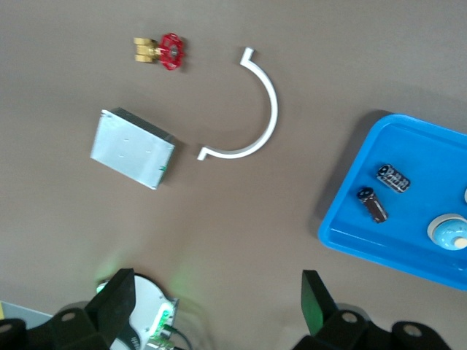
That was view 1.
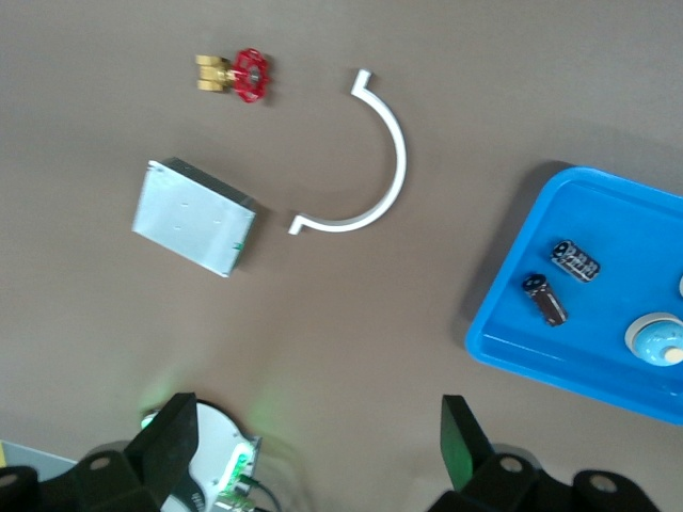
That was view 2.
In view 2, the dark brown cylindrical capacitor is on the right.
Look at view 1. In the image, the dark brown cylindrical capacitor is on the right.
